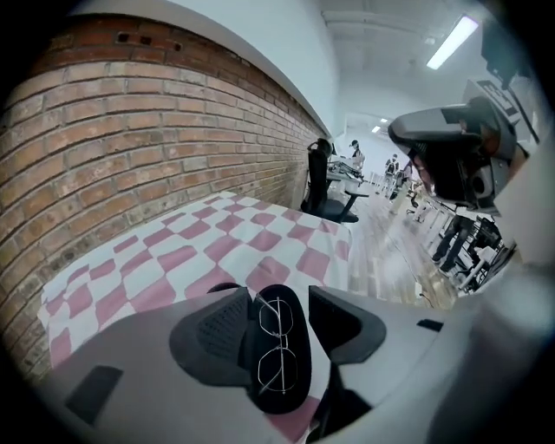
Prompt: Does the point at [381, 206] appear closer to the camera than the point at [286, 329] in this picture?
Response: no

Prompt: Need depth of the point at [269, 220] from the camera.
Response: 0.419 meters

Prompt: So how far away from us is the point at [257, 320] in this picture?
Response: 0.159 meters

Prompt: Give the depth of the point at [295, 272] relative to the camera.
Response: 0.256 meters

